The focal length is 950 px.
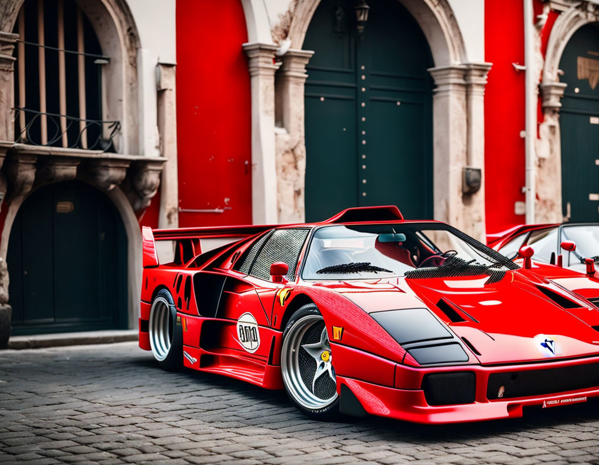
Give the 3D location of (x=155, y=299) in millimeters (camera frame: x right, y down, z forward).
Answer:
(-1220, 571, 8068)

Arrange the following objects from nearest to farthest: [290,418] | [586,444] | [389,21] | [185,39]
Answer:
1. [586,444]
2. [290,418]
3. [185,39]
4. [389,21]

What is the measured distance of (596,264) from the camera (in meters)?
8.88

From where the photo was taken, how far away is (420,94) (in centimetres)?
1554

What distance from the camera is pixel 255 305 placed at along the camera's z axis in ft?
21.2

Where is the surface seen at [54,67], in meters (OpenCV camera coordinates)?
(-2.98, -2.01, 11.54)

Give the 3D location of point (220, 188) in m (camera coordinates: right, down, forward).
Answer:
(-1.06, -0.58, 12.64)

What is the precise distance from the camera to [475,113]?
50.7 feet

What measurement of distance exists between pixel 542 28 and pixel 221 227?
10.5m

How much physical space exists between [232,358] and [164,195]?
544 centimetres

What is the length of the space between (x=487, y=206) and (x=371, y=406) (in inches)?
442

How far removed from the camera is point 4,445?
5171mm

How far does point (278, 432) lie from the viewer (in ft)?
17.7

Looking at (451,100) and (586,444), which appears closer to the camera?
(586,444)

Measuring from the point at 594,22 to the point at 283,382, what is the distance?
13.9 m

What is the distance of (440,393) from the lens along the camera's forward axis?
497cm

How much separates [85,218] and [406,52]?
6.23 m

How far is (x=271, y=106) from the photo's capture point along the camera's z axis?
42.7ft

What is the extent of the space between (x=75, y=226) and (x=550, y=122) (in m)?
9.03

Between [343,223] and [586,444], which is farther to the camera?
[343,223]

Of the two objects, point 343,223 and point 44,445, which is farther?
point 343,223

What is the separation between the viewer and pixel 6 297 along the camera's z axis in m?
10.4

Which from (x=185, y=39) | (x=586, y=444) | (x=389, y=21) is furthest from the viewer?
(x=389, y=21)
